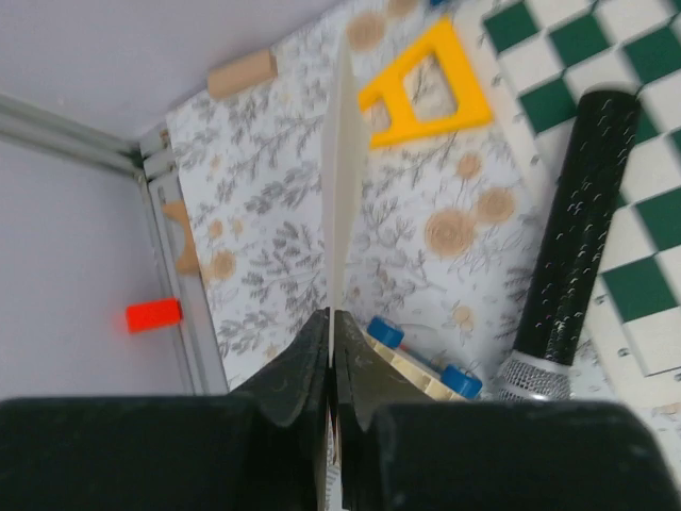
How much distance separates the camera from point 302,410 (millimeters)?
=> 67mm
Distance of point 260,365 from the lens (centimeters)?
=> 42.3cm
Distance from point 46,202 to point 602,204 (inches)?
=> 18.8in
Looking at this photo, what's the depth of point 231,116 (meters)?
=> 0.468m
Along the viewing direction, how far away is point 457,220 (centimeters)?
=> 36.5cm
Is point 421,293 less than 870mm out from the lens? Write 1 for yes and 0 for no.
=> 1
